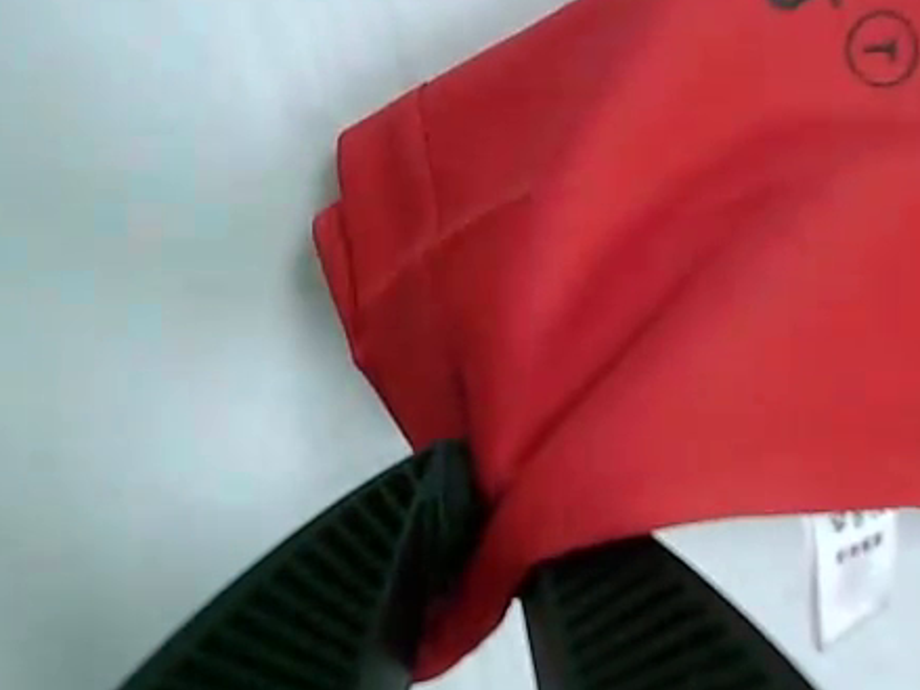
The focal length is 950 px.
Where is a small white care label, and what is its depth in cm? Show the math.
Location: (851, 556)
Opposite edges: (811, 581), (893, 579)
Span in pixels = sqrt((893 - 811)^2 + (581 - 579)^2) = 82 px
True span ≈ 1.6 cm
Distance = focal length * true span / span in pixels = 950 * 1.6 / 82 = 18.5 cm
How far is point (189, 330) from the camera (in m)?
0.177
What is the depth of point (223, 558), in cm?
19.6
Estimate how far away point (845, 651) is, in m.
0.198
